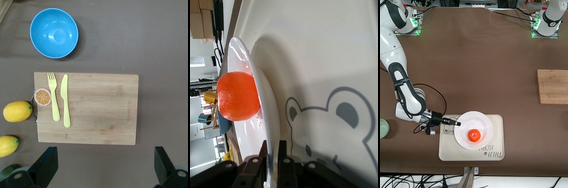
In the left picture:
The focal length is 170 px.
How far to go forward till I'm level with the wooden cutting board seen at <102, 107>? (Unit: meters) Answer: Roughly 0.373 meters.
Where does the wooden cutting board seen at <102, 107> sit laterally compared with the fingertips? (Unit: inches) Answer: Left: 1.4 inches.
